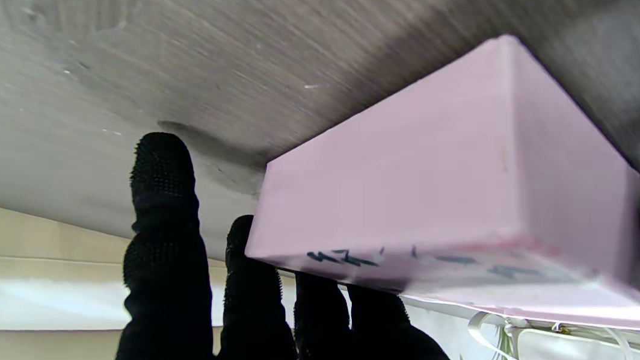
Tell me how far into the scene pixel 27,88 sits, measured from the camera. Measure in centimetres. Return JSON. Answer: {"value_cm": 10.0}
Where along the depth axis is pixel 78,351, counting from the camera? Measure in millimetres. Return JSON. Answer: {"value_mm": 385}
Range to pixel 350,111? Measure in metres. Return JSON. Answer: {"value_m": 0.084}
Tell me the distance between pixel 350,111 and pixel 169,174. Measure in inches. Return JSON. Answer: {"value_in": 2.0}
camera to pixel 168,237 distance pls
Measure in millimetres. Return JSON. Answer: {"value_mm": 82}
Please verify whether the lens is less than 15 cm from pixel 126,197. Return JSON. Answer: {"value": false}
